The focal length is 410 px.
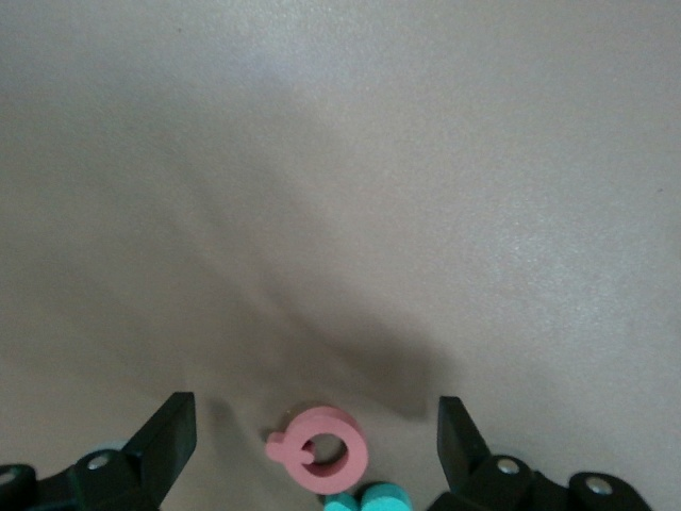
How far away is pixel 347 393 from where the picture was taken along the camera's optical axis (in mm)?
159

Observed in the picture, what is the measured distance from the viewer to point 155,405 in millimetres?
163

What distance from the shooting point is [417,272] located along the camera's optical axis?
0.495 ft

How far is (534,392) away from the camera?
0.16m

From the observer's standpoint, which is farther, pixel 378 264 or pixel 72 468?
pixel 378 264

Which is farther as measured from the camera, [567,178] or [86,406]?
[86,406]

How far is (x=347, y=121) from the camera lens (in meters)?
0.14

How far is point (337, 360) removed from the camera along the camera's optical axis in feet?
0.52

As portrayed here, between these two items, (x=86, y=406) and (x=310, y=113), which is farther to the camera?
(x=86, y=406)

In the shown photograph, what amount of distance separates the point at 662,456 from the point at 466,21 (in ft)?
0.58

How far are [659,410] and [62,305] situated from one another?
23.1 centimetres

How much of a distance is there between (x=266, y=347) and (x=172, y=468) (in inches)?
1.95

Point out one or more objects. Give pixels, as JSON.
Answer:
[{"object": "pink ring-shaped letter", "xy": [319, 448]}, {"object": "teal letter", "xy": [369, 499]}]

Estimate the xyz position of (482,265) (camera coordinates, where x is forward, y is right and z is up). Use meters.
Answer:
(0.149, 0.050, -0.002)

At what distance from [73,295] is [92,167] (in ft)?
0.16

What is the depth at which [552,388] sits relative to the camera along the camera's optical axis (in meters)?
0.15

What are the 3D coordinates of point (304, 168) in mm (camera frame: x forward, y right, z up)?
(147, -14, 33)

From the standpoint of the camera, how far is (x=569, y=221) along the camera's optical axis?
0.15m
